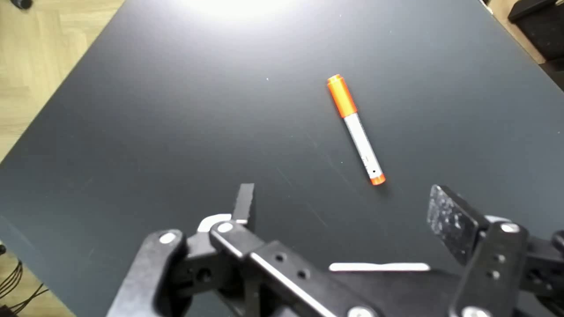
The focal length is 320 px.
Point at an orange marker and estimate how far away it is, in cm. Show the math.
Position in the image: (362, 143)
Endpoints: (332, 76), (379, 184)
Apparent size = √((379 − 332)² + (184 − 76)²) = 118 px
Physical size ≈ 14.1 cm
Distance from the camera = focal length × physical size / apparent size = 320 × 14.1 / 118 = 38.2 cm
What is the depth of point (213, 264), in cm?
11.3
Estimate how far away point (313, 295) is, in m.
0.08
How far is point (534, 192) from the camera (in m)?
0.38
